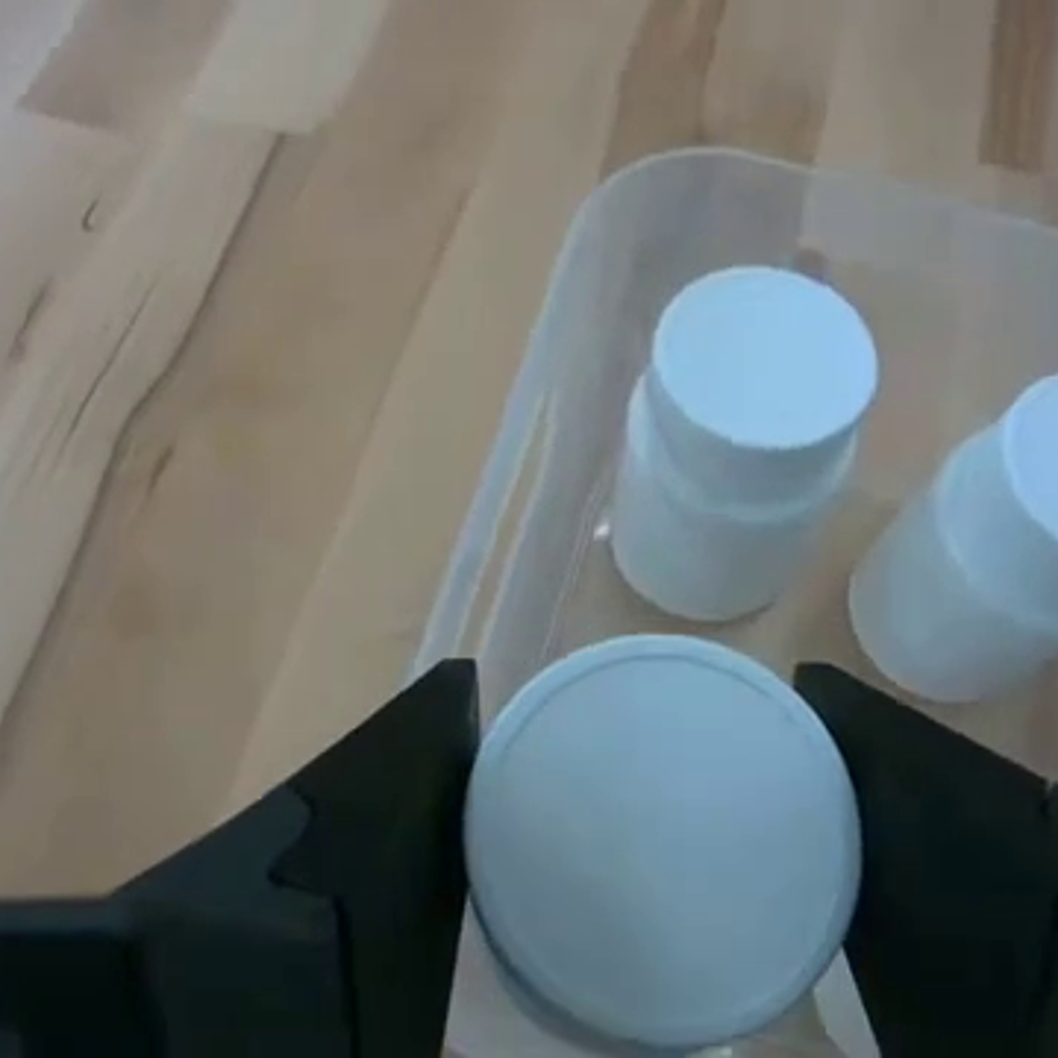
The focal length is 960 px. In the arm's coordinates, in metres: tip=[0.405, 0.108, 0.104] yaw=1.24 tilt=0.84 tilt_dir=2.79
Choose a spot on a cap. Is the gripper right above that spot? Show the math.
Cap: at (618, 739)
Going straight down, the gripper lands at: (639, 703)
Gap right in the picture ≈ -0.004 m
Gap up in the picture ≈ -0.010 m
Picture right, in the arm's axes = (cos(yaw), sin(yaw)) = (cos(1.24), sin(1.24)) = (0.325, 0.946)
Picture up, in the arm's axes = (-sin(yaw), cos(yaw)) = (-0.946, 0.325)
Move = gap right × picture right + gap up × picture up = -0.004 × (0.325, 0.946) + (-0.010) × (-0.946, 0.325) = (0.008, -0.007) m
New position = tip + move = (0.405, 0.108) + (0.008, -0.007) = (0.413, 0.101) m
Length of the move = √(0.008² + (-0.007)²) = 0.011 m
Lined up (within 0.02 m)? 0.011 < 0.02, so yes
